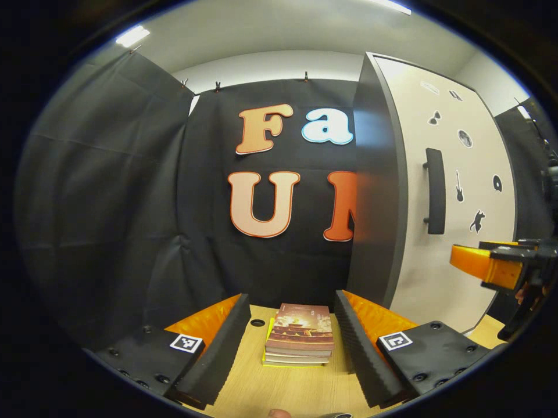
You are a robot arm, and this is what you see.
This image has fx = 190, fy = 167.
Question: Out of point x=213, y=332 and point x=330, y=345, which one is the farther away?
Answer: Point x=330, y=345.

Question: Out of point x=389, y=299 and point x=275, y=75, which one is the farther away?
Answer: Point x=275, y=75.

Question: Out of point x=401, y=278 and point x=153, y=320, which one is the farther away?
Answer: Point x=153, y=320.

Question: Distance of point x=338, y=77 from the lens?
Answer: ~83.9 cm.

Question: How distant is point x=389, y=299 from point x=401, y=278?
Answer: ~4.7 cm.

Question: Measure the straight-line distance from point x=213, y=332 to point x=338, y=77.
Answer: ~133.2 cm.

